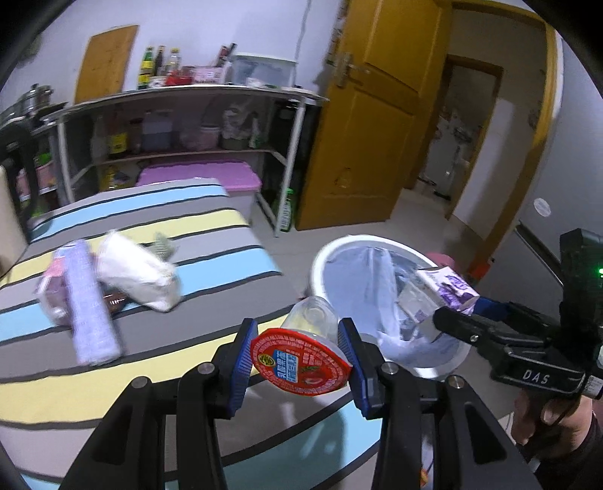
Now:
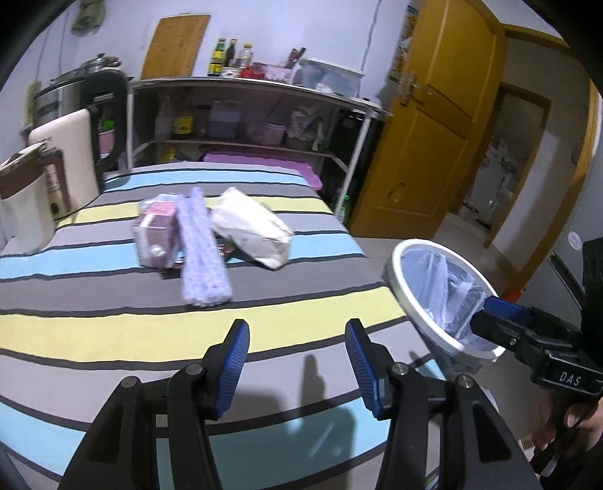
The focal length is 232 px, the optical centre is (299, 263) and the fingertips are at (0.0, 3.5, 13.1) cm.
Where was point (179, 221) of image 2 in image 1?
[69, 280]
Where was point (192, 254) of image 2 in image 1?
[81, 316]
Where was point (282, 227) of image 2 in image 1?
[161, 268]
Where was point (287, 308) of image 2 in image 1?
[179, 356]
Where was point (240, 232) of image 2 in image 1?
[124, 280]
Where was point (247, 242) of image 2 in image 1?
[132, 289]
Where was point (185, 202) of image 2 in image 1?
[74, 258]
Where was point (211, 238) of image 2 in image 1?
[95, 294]
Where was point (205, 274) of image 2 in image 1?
[92, 335]
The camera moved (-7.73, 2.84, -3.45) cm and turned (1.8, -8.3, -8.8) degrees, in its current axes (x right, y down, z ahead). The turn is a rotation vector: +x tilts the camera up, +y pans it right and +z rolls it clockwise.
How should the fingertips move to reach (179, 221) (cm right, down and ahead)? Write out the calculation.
Same point in image 1: (69, 280)
Lens distortion: too large to triangulate
Estimated depth ≈ 18.9 cm
Right of the camera ≈ -10.9 cm
Down from the camera ≈ -3.8 cm
From the fingertips = (right, down, depth) - fingertips = (-10.9, -3.8, 18.9) - (0.0, 3.5, 13.1) = (-10.9, -7.3, 5.8) cm
Is that point where the fingertips would close? no
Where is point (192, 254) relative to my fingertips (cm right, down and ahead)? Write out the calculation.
Same point in image 1: (81, 316)
Lens distortion: too large to triangulate
Estimated depth ≈ 18.2 cm
Right of the camera ≈ -9.0 cm
Down from the camera ≈ -0.7 cm
From the fingertips = (right, down, depth) - fingertips = (-9.0, -0.7, 18.2) - (0.0, 3.5, 13.1) = (-9.0, -4.2, 5.1) cm
Is that point where the fingertips would close? no
